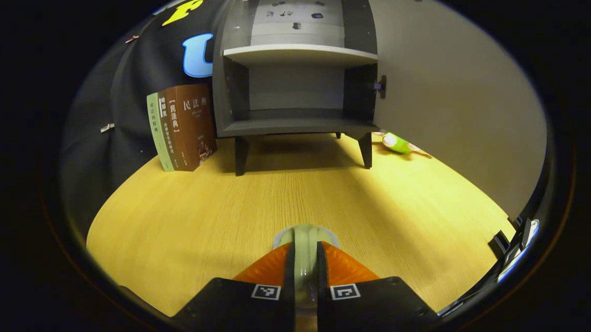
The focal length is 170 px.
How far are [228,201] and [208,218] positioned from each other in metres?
0.06

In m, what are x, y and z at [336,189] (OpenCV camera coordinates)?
(0.084, 0.055, 0.328)

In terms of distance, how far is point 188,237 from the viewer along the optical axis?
20.9 centimetres

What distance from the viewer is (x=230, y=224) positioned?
0.801 ft

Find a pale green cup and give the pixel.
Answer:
[304, 246]

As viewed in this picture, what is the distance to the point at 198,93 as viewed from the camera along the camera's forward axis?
0.39 m

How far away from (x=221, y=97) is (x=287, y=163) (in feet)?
0.81

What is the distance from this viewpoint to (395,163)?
419 mm

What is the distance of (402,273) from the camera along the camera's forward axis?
0.14 m

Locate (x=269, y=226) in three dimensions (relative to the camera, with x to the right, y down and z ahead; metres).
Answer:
(-0.043, 0.110, 0.244)

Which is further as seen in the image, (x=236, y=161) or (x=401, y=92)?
(x=236, y=161)

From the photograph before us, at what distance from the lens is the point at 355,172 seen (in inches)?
15.09

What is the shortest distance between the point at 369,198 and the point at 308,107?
40.8cm

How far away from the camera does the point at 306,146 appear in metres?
0.53

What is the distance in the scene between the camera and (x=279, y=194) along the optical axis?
1.044 ft

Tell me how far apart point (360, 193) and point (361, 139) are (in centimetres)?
14.6

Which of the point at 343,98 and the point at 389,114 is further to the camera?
the point at 343,98

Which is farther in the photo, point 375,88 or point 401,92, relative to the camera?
point 375,88
